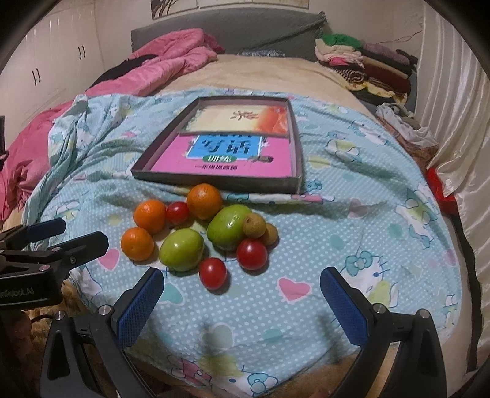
Which is longer, physically speaking: the orange at (148, 216) or the small brown fruit at (254, 224)?
orange
Tell me whether the orange at (148, 216) is left or right of the green fruit at (225, 230) in the image.
left
Which way must the small brown fruit at (254, 224) move to reach the orange at (148, 216), left or right?
left
Is the green fruit at (225, 230) narrower than a width of 40 mm?
Nope.
